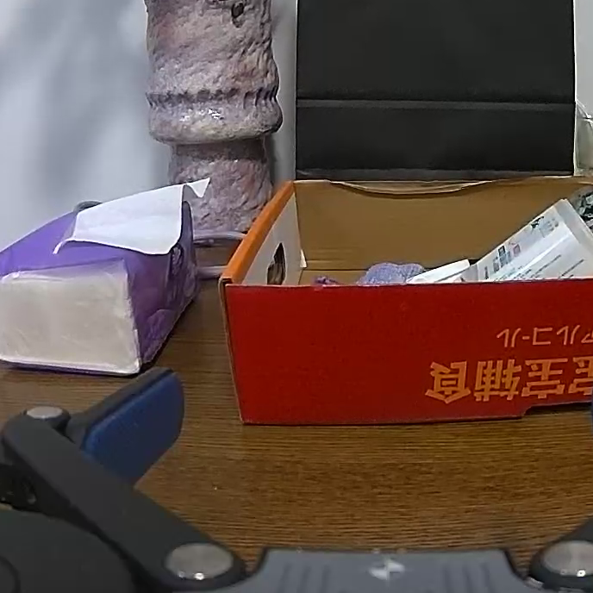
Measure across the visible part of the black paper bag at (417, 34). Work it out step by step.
Physical span ~ 25.1 cm
Edge pixels: (297, 35), (573, 33)
Apparent span = sqrt((573 - 297)**2 + (35 - 33)**2) = 276 px
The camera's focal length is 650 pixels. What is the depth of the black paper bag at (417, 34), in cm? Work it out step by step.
Depth = focal length * physical span / apparent span = 650 * 25.1 / 276 = 59.1 cm
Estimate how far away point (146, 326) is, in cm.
33.5
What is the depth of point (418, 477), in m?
0.248
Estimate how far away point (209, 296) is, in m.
0.456
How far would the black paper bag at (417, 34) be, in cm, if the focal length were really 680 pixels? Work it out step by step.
Depth = focal length * physical span / apparent span = 680 * 25.1 / 276 = 61.8 cm
